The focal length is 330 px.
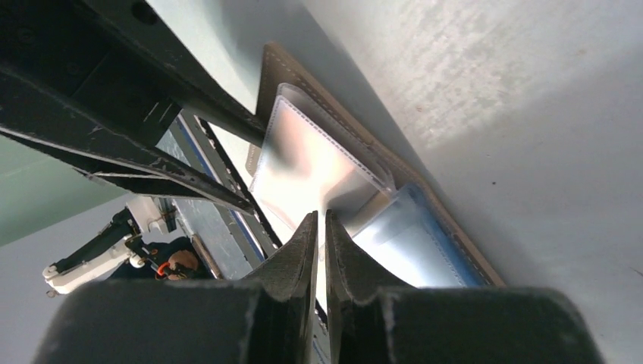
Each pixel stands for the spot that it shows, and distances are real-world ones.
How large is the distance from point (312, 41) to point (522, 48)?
0.262 ft

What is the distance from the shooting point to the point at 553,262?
0.093 m

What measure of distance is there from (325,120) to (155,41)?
77 mm

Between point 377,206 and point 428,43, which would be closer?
point 428,43

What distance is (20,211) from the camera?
4.867 ft

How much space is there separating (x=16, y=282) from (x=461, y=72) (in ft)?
7.127

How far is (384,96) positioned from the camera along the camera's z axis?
115mm

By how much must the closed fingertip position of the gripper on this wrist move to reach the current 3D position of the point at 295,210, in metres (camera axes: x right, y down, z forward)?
(-0.013, -0.002, 0.020)

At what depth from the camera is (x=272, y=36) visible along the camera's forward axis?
152 millimetres

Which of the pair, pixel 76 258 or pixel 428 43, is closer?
pixel 428 43

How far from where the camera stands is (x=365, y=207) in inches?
5.17

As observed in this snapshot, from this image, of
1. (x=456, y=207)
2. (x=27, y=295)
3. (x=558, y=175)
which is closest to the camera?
(x=558, y=175)

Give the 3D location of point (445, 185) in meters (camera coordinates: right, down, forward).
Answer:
(0.041, 0.001, 0.111)

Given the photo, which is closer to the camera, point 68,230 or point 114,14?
point 114,14

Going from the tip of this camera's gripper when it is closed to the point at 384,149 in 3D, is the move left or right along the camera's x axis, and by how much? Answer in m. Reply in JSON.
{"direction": "right", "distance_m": 0.024}

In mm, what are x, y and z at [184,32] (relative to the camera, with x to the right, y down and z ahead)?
(-102, -110, 238)

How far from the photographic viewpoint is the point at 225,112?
0.143 metres

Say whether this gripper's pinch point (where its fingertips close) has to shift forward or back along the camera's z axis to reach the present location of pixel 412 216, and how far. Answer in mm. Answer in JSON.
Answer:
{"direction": "back", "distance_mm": 31}

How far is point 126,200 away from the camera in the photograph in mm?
1800

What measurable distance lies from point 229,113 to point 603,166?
12.9cm

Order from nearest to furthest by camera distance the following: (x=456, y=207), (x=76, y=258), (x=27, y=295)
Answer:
1. (x=456, y=207)
2. (x=76, y=258)
3. (x=27, y=295)

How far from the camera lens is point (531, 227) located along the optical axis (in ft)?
0.306

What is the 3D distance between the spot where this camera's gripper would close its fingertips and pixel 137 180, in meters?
0.100

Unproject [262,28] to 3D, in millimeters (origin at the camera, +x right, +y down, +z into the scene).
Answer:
(-30, -74, 156)

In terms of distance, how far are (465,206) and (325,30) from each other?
81 millimetres

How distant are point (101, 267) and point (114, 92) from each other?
97.1 cm

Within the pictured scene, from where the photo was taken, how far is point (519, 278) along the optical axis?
10.5 cm
